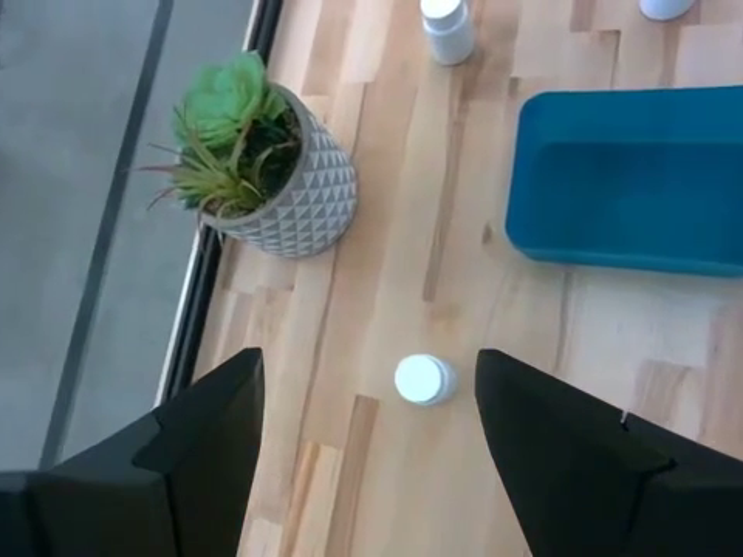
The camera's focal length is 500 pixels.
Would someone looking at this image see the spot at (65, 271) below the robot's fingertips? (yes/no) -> No.
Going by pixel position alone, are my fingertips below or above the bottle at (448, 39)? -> The fingertips appear below the bottle at (448, 39) in the picture.
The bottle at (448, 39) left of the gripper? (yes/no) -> No.
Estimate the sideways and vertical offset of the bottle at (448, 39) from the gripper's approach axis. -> It's 10.1 cm right and 11.1 cm up in the gripper's frame.
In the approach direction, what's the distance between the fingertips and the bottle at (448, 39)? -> Around 41.5 cm forward.
